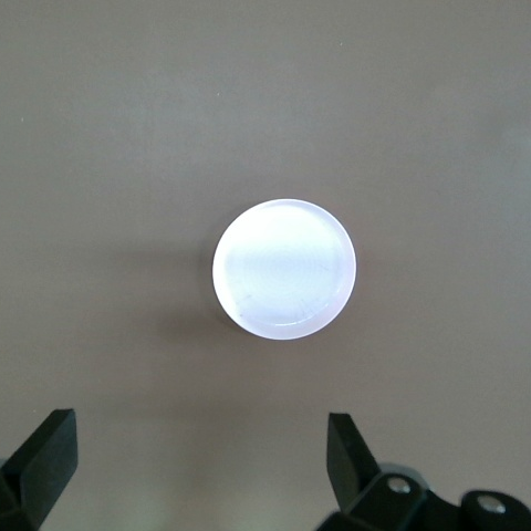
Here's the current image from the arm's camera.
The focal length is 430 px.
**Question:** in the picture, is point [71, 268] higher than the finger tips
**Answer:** yes

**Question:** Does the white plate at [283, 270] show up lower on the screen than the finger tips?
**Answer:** no

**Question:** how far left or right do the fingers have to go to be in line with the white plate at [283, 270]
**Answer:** right: 79 millimetres

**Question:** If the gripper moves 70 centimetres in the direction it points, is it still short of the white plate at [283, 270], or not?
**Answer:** no

